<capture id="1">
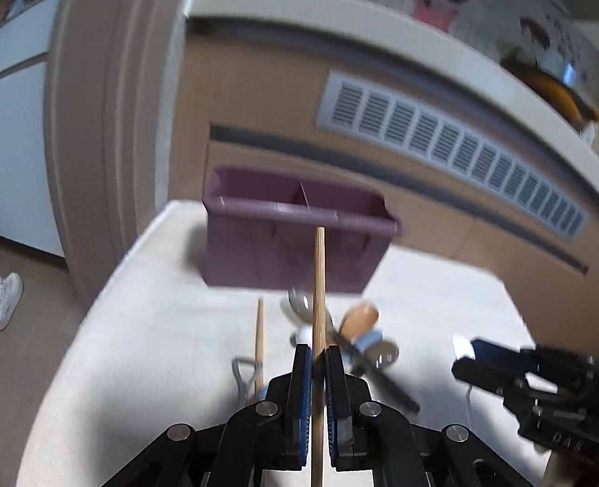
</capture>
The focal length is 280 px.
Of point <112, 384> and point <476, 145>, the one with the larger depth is point <476, 145>.
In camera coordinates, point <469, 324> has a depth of 336 mm.
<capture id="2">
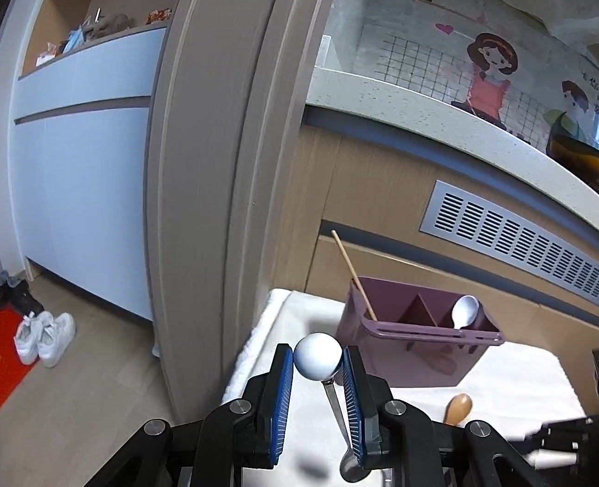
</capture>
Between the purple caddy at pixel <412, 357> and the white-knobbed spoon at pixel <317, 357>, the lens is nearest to the white-knobbed spoon.
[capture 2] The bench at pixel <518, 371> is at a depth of 342 mm.
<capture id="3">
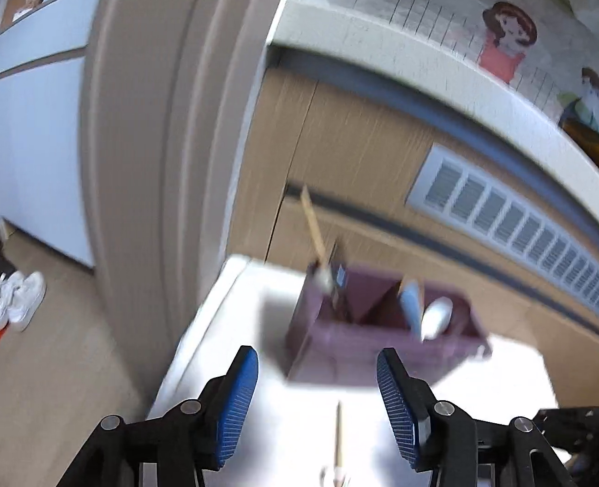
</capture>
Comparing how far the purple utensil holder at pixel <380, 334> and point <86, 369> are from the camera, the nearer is the purple utensil holder at pixel <380, 334>.
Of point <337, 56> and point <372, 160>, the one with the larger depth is point <372, 160>.
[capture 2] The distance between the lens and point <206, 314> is 366 mm.
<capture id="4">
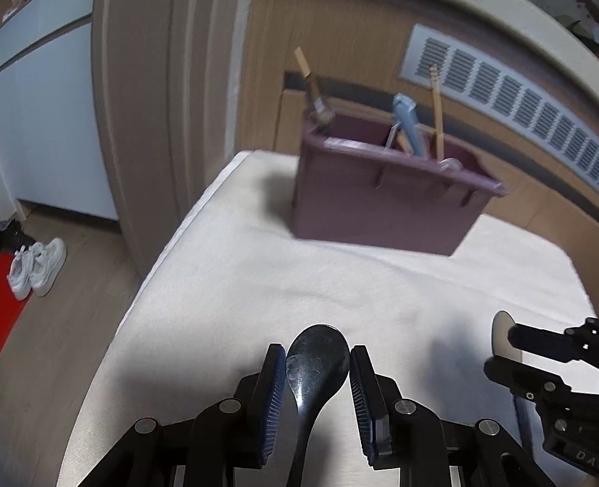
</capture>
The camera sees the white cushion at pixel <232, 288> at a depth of 212 mm.
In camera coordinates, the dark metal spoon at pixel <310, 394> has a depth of 108 mm.
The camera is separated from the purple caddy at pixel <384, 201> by 233 mm.
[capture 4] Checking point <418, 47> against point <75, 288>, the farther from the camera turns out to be point <75, 288>.
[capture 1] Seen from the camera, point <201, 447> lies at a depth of 58 mm.
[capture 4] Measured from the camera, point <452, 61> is 265 mm away.
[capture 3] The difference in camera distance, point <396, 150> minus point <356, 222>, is -62 mm.
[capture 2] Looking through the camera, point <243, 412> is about 71 mm away.
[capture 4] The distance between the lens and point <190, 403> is 143 mm.
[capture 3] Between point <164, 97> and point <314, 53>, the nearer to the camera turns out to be point <164, 97>.
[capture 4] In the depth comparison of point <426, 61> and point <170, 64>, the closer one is point <170, 64>.
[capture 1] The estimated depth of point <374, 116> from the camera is 348 mm.
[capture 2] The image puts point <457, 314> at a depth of 329 mm.
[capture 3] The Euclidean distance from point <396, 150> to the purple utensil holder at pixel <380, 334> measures 207 mm.
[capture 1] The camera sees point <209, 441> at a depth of 60 mm.
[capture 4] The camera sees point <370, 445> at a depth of 62 mm.
